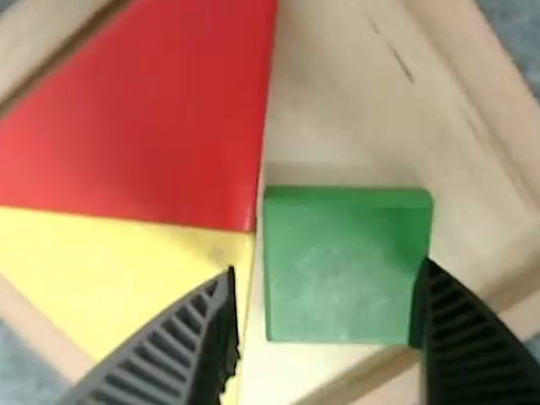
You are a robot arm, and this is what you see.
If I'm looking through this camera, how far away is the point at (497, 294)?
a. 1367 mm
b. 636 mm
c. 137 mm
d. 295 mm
c
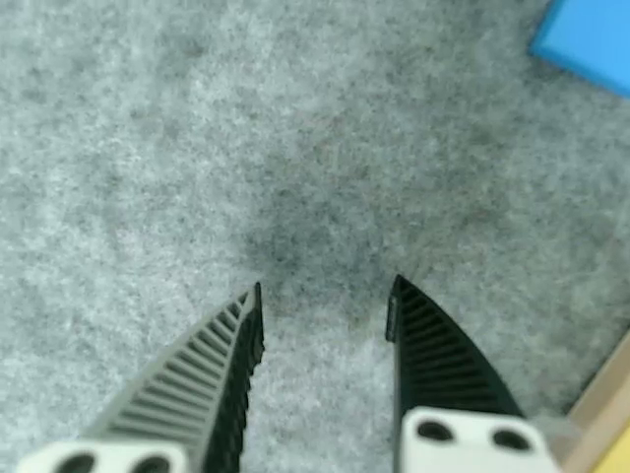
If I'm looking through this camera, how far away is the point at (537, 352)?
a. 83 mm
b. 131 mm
b
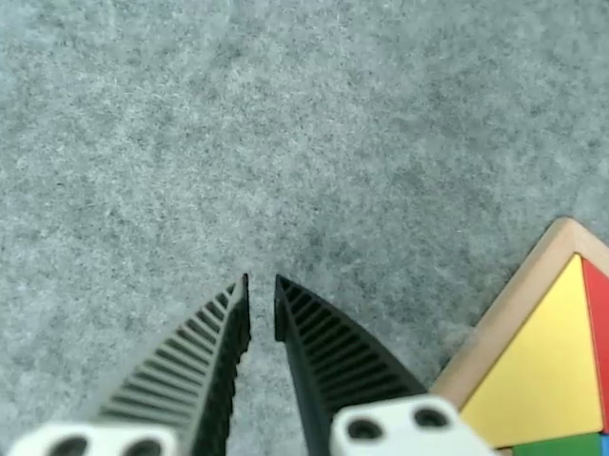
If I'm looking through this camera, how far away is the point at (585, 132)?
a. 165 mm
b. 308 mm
a
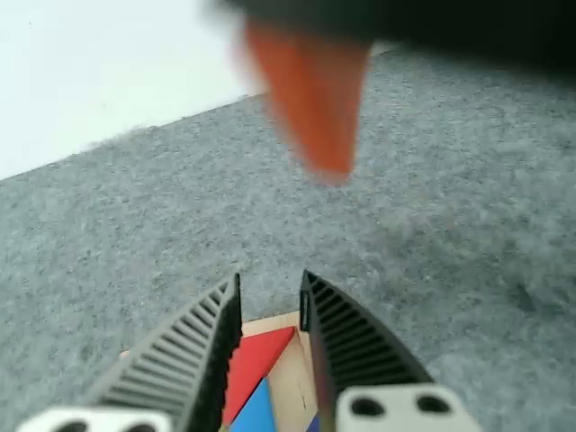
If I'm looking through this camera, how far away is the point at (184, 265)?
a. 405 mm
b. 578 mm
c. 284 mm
c
